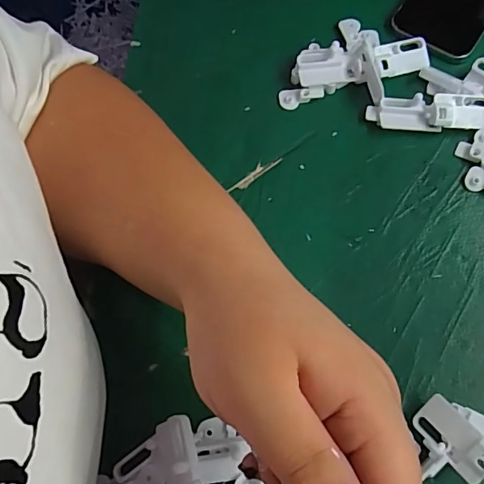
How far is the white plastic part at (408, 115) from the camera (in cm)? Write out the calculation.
Edge pixels: (366, 108), (441, 129)
Physical size ≈ 5.9 cm
Apparent size = sqrt((441 - 366)^2 + (129 - 108)^2) = 78 px
Focal length ≈ 470 px
Depth = focal length * physical size / apparent size = 470 * 5.9 / 78 = 35.6 cm
